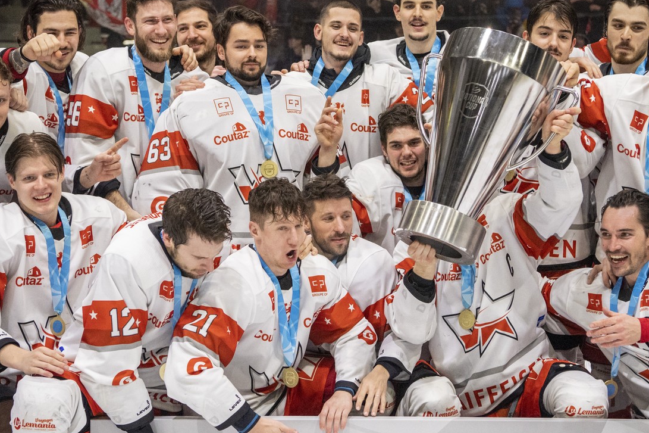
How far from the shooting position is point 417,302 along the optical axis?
142 inches

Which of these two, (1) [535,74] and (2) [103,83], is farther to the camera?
(2) [103,83]

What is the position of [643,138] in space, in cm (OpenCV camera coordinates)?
(149, -36, 409)

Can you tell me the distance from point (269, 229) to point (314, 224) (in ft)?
1.64

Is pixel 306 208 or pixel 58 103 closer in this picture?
pixel 306 208

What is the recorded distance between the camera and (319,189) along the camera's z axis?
159 inches

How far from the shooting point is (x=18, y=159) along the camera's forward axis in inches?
157

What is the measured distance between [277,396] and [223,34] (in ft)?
6.23

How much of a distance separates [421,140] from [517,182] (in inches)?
20.1

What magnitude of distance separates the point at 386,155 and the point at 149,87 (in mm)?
1339

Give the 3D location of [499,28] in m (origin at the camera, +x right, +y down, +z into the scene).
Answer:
(1.68, -1.81, 8.49)

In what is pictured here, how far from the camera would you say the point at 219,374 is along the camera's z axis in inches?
134

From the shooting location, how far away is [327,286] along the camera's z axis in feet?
12.5

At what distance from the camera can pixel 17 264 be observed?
3.94 metres

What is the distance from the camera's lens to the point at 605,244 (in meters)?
3.73

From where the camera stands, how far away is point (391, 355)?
376cm

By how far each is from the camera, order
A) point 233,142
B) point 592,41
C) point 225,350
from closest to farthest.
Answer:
1. point 225,350
2. point 233,142
3. point 592,41

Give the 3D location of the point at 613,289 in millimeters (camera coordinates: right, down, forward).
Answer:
(1245, 313, 3792)

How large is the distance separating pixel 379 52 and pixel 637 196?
2.00m

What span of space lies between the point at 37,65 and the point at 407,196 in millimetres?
2110

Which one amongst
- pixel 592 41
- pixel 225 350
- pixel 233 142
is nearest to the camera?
pixel 225 350

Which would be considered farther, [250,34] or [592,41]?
[592,41]

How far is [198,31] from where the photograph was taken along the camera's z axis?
533 centimetres
